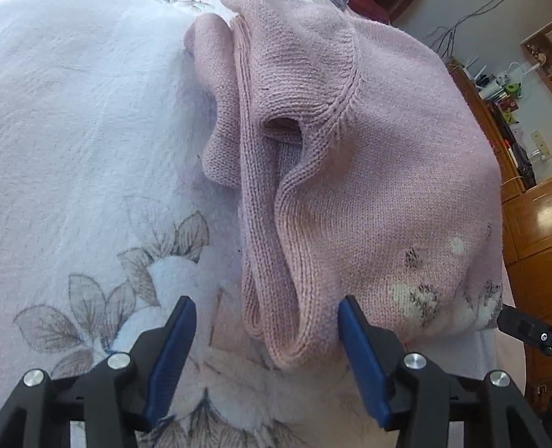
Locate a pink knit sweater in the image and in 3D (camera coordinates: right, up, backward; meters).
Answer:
(354,161), at (0.040, 0.032, -0.148)

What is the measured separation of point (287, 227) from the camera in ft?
0.421

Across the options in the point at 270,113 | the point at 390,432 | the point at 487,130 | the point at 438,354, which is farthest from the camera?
the point at 487,130

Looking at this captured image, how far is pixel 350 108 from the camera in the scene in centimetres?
14.3

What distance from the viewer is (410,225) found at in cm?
14.9

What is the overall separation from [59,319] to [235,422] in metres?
0.090

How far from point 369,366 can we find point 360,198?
0.288 ft

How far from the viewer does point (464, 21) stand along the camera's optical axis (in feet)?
5.074

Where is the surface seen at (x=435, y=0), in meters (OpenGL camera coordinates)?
(1.083, 1.505, -1.438)

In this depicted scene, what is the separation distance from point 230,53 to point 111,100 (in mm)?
78

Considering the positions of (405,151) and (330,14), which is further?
(330,14)

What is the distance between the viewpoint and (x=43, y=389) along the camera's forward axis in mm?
53

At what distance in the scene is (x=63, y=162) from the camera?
131 mm

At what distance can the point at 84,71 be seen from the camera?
156 millimetres

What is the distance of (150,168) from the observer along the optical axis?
0.154 metres

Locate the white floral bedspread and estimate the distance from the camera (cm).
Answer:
(16, 151), 11.7 cm

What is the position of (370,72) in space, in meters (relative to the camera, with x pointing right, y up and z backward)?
(0.061, 0.098, -0.173)

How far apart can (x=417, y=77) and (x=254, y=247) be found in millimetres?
183

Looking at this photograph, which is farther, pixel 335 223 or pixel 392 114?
pixel 392 114
